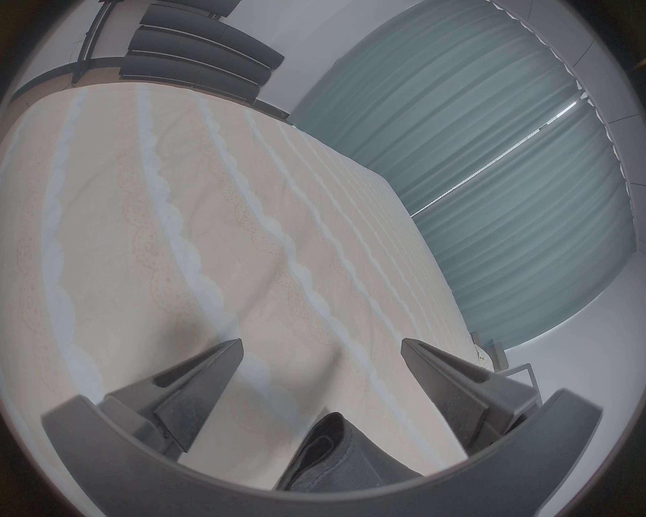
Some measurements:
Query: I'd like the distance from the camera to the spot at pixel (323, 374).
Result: 4.5 inches
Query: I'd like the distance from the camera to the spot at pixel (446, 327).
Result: 18.7 inches
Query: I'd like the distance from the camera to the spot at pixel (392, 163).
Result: 48.8 inches
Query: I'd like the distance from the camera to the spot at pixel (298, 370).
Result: 4.1 inches
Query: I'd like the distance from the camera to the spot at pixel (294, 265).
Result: 5.9 inches
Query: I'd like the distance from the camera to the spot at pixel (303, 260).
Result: 6.4 inches
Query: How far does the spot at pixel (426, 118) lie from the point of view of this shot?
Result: 39.0 inches
